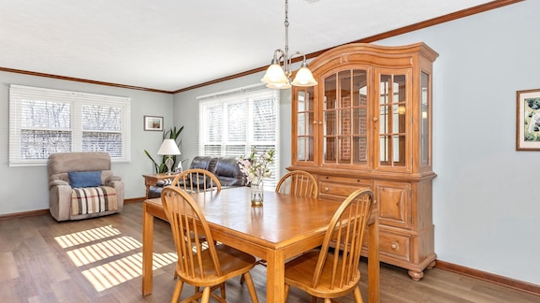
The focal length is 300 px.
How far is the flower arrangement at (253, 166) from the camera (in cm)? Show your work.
Edges: (237, 161), (274, 161)
Actual span: about 27.7 cm
Apparent span = 274 - 237 = 37 px
Distance from the camera = focal length * actual span / apparent span = 300 * 27.7 / 37 = 224.6 cm
